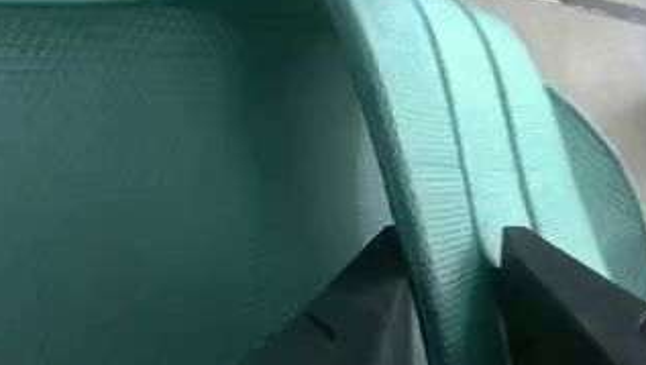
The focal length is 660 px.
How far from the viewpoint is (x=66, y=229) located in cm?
10.8

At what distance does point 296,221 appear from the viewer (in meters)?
0.118

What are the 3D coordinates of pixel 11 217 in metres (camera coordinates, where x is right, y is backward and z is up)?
(-0.046, -0.105, -0.005)

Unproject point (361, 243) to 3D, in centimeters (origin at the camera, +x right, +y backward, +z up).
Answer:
(0.7, -11.7, -1.1)

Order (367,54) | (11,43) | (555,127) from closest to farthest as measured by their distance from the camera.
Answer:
(367,54) → (11,43) → (555,127)

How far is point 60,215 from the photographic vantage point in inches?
4.25

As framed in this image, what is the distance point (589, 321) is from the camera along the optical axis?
0.234 ft

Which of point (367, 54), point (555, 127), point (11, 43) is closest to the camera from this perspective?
point (367, 54)

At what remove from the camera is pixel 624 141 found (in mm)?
2060

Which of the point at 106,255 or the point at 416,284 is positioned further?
the point at 106,255

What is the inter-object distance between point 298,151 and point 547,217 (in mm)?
47

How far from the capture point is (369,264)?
0.289ft

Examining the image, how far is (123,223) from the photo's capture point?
0.365ft

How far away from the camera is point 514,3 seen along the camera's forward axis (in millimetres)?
2041

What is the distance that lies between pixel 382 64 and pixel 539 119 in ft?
0.157

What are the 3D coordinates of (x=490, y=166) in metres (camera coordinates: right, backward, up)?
(0.027, -0.104, 0.003)

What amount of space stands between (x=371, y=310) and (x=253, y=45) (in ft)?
0.208

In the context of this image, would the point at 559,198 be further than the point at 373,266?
Yes

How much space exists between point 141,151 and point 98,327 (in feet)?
0.092

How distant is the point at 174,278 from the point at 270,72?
0.039m

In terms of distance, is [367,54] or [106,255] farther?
[106,255]

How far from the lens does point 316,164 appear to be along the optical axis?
0.393ft
